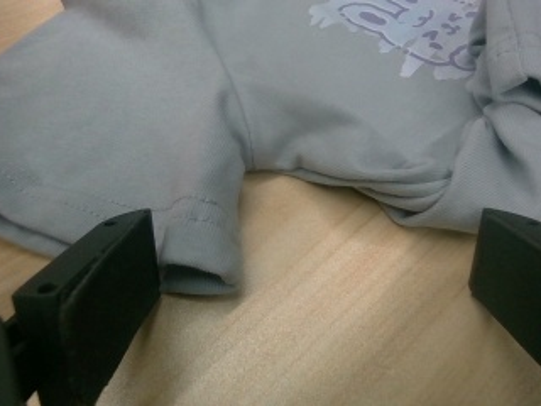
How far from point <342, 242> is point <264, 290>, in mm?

26 mm

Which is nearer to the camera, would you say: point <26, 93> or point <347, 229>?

Point <347, 229>

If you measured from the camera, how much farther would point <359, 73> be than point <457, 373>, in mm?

57 mm

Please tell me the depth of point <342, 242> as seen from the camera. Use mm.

106 mm

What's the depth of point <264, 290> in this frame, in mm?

98 mm

